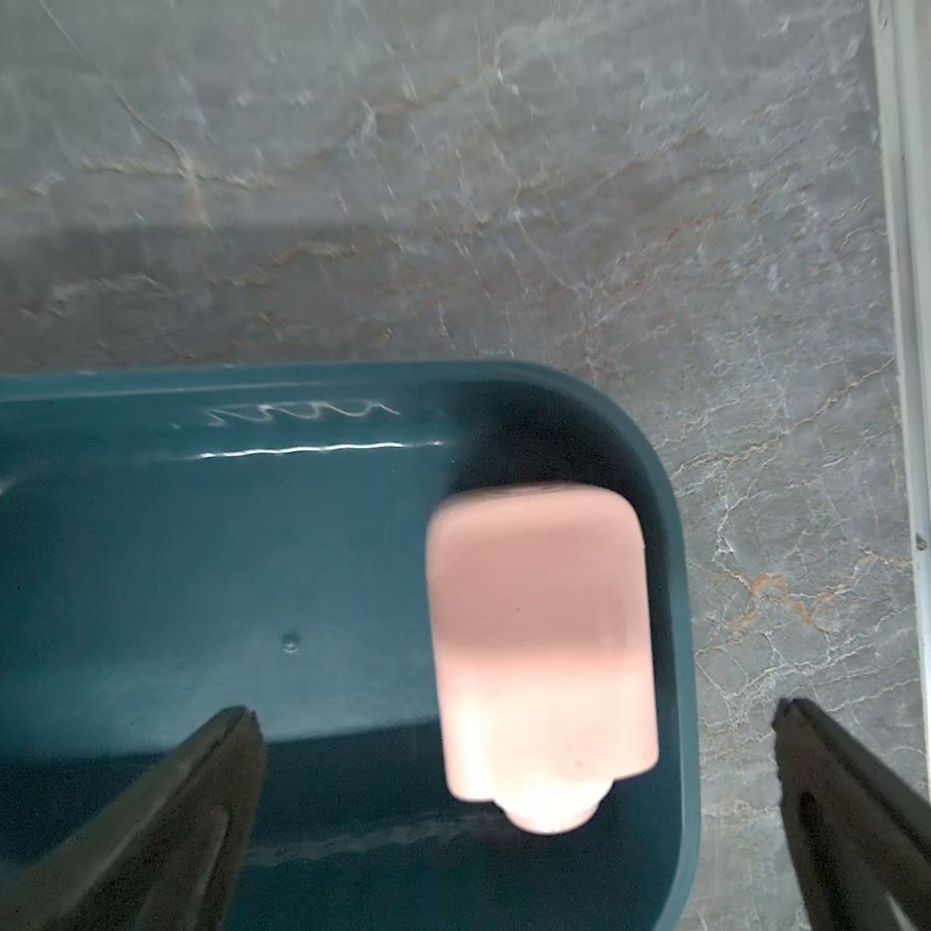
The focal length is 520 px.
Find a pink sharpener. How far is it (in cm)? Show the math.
Location: (540, 653)
Endpoints: (435, 669), (651, 651)
Apparent size = sqrt((651 - 435)^2 + (669 - 651)^2) = 217 px
True size: about 5.2 cm
Distance from the camera = focal length * true size / apparent size = 520 * 5.2 / 217 = 12.5 cm
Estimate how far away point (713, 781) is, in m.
0.21
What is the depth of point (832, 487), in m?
0.22
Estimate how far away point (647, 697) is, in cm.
12.7
